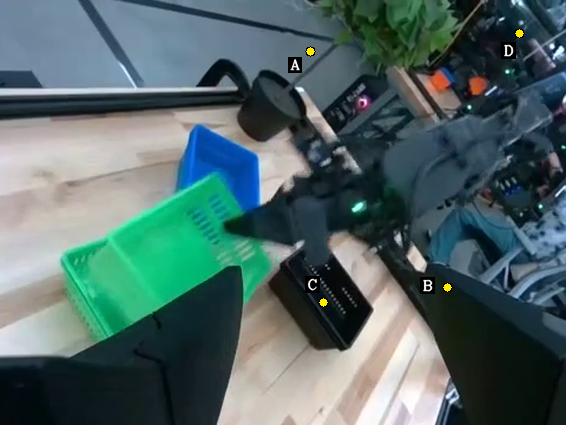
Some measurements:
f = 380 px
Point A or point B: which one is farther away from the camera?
point A

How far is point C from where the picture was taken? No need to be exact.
approx. 2 feet

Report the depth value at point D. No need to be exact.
approx. 12 feet

